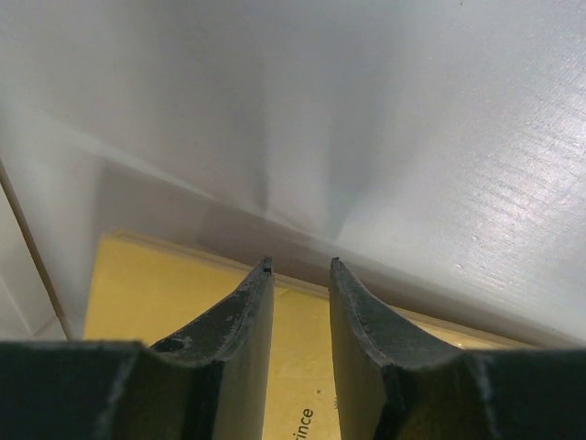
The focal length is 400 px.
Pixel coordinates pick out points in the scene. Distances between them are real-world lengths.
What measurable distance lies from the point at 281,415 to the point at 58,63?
16.5 centimetres

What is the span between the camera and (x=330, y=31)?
106 millimetres

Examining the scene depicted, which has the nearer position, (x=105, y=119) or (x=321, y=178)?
(x=321, y=178)

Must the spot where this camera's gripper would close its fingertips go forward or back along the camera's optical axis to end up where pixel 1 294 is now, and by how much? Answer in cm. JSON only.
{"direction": "forward", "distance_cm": 11.0}

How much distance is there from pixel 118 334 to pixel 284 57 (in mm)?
136

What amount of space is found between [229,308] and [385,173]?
0.223 ft

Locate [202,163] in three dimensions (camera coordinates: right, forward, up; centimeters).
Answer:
(-3.5, 15.7, 2.2)

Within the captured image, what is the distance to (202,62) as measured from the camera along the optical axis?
12.7 cm

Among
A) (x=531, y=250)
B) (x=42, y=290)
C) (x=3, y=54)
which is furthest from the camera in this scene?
(x=42, y=290)

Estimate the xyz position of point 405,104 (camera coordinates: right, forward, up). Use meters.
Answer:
(0.032, 0.112, 0.033)

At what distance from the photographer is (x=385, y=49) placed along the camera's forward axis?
0.10 metres

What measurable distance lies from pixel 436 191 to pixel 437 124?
24mm

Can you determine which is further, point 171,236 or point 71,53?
point 171,236

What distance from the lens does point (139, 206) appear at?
0.19 metres

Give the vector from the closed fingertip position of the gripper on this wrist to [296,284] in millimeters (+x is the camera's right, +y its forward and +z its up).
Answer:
(-2, 4, -8)

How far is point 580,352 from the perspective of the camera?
0.107ft

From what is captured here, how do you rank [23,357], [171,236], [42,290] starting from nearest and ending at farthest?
[23,357], [171,236], [42,290]

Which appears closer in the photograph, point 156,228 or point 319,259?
point 319,259

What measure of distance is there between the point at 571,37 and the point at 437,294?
0.10 m

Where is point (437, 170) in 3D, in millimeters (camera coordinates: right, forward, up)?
(45, 122, 16)

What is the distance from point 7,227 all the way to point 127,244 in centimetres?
11.5

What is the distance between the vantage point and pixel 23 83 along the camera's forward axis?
16.5cm

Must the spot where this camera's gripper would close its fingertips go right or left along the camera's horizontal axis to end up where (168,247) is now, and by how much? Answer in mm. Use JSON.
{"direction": "left", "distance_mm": 53}

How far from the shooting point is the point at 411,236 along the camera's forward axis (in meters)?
0.14

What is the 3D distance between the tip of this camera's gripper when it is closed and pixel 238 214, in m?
0.04

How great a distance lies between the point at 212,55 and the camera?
0.405ft

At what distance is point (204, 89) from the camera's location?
5.26 inches
